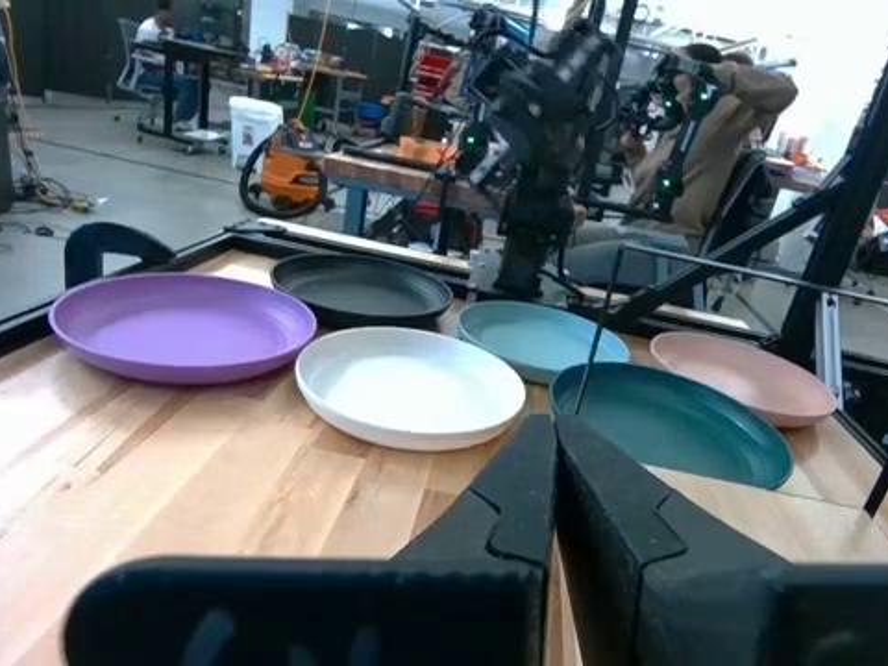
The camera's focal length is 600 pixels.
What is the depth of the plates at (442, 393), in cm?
47.4
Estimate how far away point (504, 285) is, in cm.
75.9
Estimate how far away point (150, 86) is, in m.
4.99
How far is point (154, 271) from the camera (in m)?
0.62
